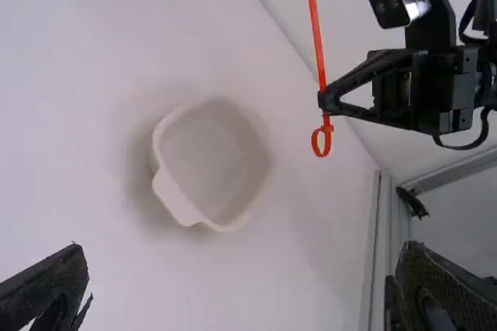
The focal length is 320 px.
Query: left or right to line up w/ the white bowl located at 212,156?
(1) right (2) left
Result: (2)
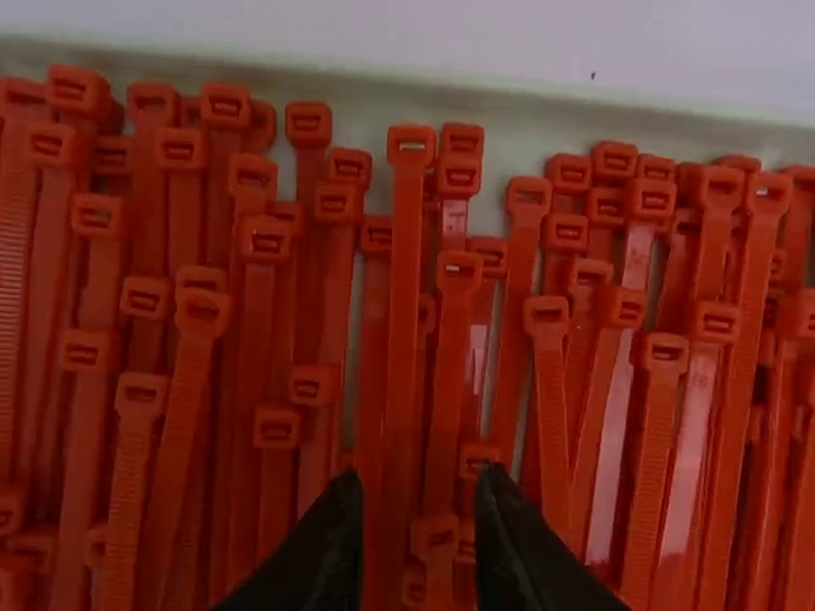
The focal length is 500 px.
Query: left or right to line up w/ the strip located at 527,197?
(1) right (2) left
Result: (1)
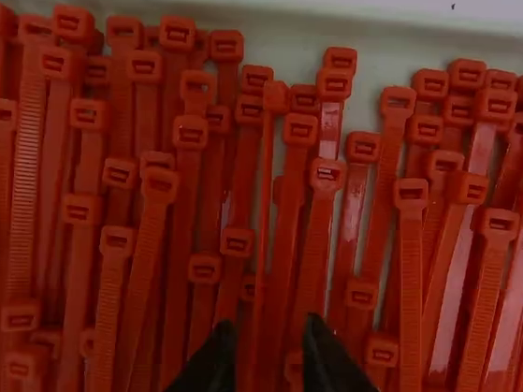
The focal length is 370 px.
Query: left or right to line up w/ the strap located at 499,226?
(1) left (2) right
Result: (2)
